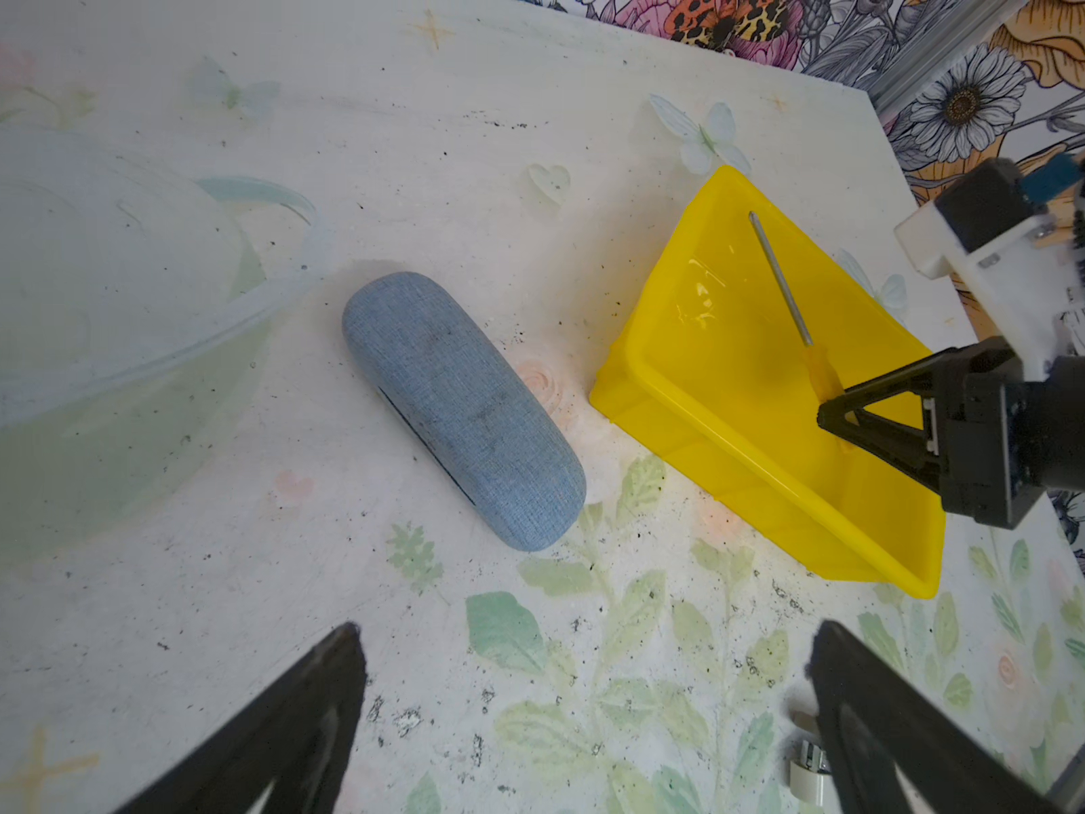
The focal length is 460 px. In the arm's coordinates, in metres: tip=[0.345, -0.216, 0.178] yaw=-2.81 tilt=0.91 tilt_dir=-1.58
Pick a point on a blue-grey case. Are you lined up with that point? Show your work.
Blue-grey case: pixel (459, 408)
Where the gripper would land if lowered vertically: (462, 619)
Gap right in the image ≈ -0.016 m
Gap up in the image ≈ 0.093 m
Image right, in the arm's axes = (cos(yaw), sin(yaw)) = (cos(-2.81), sin(-2.81)) = (-0.946, -0.326)
Image up, in the arm's axes = (-sin(yaw), cos(yaw)) = (0.326, -0.946)
Move = gap right * image right + gap up * image up = -0.016 * (-0.946, -0.326) + 0.093 * (0.326, -0.946) = (0.045, -0.083) m
Goal = tip + move = (0.345, -0.216) + (0.045, -0.083) = (0.390, -0.299) m
Distance to move = sqrt(0.045^2 + (-0.083)^2) = 0.094 m
Lined up (within 0.02 m)? 0.094 >= 0.02, so no
